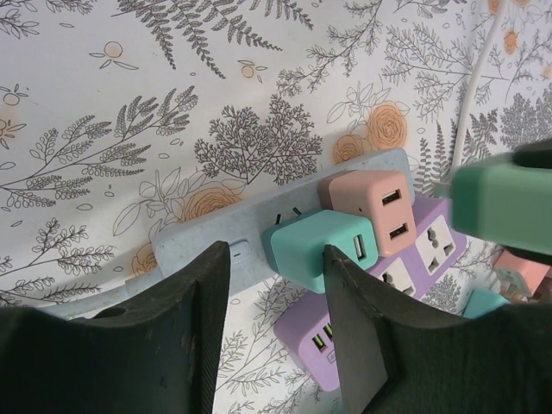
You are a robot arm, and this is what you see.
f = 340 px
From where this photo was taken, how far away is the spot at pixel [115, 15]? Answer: approximately 17 centimeters
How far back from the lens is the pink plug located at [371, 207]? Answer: approximately 16 centimeters
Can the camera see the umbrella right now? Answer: no
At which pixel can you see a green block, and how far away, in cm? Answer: [504, 199], 11 centimeters
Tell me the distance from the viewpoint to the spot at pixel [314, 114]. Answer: approximately 23 centimeters
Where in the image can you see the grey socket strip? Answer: [198, 233]
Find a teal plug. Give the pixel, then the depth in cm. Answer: [315, 251], 15 centimeters
